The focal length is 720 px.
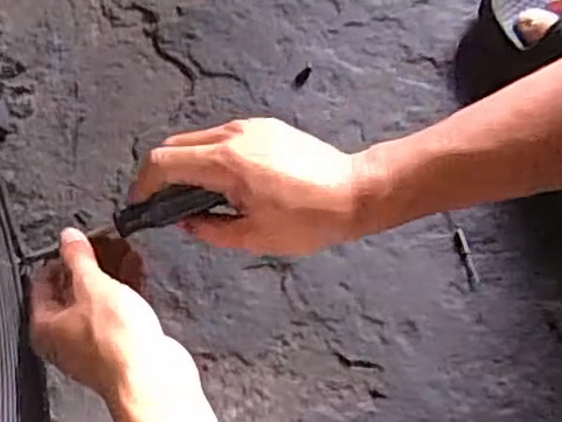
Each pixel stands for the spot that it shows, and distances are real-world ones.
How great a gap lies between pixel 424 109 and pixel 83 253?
351mm

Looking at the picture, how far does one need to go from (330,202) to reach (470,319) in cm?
25.5

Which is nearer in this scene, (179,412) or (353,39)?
(179,412)

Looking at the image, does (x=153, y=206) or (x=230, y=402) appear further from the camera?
(x=230, y=402)

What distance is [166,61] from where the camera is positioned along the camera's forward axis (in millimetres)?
623

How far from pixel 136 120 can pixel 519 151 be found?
31.6cm

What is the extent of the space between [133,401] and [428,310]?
0.326 meters

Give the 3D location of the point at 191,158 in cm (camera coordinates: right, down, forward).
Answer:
(-5.2, -3.0, 41.0)

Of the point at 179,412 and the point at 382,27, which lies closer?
the point at 179,412

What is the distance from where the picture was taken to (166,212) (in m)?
0.435

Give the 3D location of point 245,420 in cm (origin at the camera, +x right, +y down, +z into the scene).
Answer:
(-3.0, 16.3, 56.7)

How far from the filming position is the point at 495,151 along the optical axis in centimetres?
41.0

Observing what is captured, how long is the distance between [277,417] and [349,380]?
6.5 cm

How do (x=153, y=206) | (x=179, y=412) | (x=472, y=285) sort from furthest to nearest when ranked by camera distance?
(x=472, y=285) > (x=153, y=206) > (x=179, y=412)

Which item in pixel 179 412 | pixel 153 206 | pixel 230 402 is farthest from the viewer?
pixel 230 402

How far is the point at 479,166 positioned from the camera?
0.414 metres

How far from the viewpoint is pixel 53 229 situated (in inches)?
22.37

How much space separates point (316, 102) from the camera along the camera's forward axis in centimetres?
63.5

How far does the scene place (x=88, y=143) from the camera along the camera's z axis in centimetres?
59.4

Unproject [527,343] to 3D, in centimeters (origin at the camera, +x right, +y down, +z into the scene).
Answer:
(18.8, 10.5, 62.4)

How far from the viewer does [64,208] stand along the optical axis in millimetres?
575

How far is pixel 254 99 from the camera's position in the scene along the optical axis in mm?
627

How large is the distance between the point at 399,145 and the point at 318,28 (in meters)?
0.251
